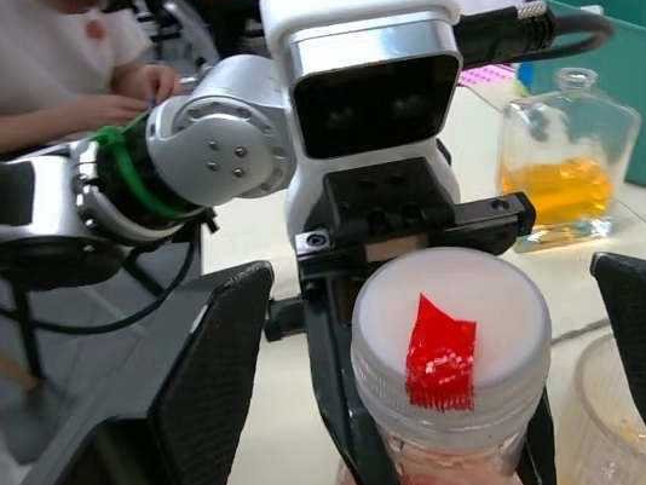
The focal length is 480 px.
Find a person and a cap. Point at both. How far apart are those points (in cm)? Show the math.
Person: pixel (73, 65), depth ≈ 91.2 cm
Cap: pixel (446, 321), depth ≈ 8.9 cm
Difference across the image ≈ 71.2 cm
Depth difference = 91.2 - 8.9 = 82.3 cm
Distance = √(difference across the image² + depth difference²) = √(71.2² + 82.3²) = 108.8 cm
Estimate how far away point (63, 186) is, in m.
0.257
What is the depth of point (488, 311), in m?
0.091
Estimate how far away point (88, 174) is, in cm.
24.9
